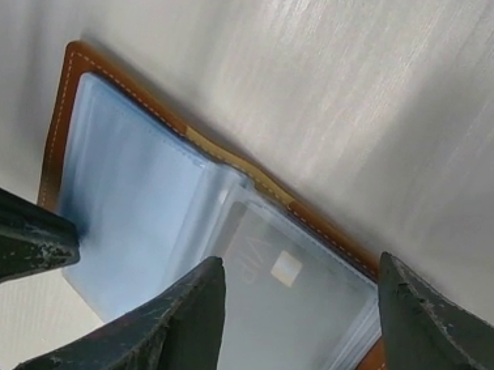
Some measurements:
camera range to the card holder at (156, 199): 184 millimeters
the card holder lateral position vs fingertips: left: 53 millimeters
